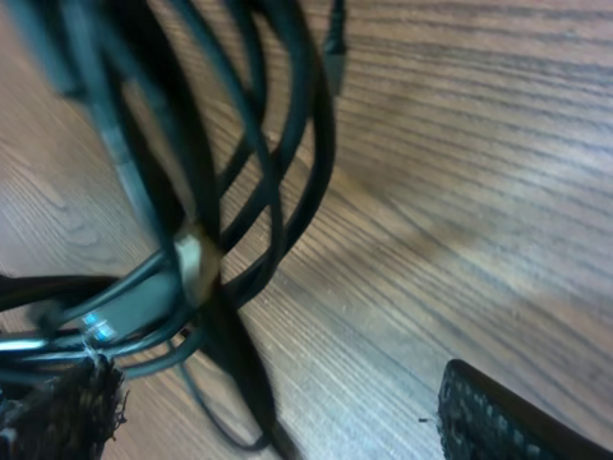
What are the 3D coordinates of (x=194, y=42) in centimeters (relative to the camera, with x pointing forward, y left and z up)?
(30.8, 8.5, 14.2)

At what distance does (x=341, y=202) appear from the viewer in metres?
0.241

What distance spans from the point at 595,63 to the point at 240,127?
196 mm

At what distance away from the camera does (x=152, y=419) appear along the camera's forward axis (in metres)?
0.326

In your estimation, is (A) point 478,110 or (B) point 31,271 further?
(B) point 31,271

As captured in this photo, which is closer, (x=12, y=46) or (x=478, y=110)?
(x=478, y=110)

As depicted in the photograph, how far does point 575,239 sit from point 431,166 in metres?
0.071

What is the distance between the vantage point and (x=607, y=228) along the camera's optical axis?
0.177m

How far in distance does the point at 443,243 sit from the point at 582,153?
0.228 feet

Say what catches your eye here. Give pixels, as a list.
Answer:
- silvery plug (193, 261)
- cables (201, 192)

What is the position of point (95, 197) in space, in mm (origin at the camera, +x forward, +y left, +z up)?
(377, 198, 31)

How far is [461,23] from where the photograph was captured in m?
0.208

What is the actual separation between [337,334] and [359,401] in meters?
0.038

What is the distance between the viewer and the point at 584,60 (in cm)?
18.2

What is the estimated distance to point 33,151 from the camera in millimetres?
445

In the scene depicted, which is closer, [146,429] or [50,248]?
[146,429]

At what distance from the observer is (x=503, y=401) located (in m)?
0.073

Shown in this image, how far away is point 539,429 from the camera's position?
6.5 cm
